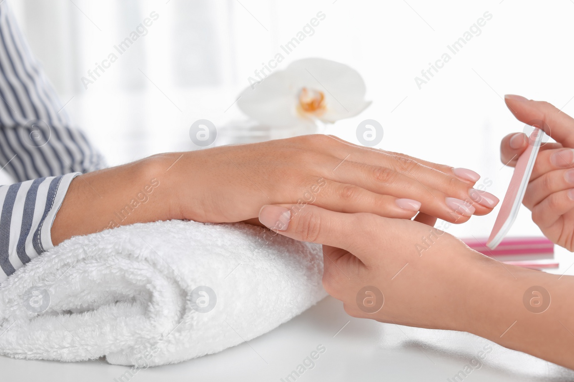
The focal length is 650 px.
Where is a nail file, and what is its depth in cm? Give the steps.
Position in the image: (515, 189)
Opposite edges: (493, 248), (540, 128)
Size in the image = √((540 - 493)² + (248 - 128)²) = 129 px
Physical size ≈ 6.9 cm
Depth = focal length × physical size / size in the image = 650 × 6.9 / 129 = 34.8 cm
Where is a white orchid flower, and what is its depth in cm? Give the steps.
Position in the image: (305, 95)
Opposite edges: (239, 104), (364, 87)
Size in the image = √((364 - 239)² + (104 - 87)²) = 126 px
Physical size ≈ 9.7 cm
Depth = focal length × physical size / size in the image = 650 × 9.7 / 126 = 50.0 cm
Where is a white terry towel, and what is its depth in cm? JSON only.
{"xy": [152, 295], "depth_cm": 30.7}
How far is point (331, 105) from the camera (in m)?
0.51
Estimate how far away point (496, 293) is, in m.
0.31
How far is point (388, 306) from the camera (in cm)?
33.3
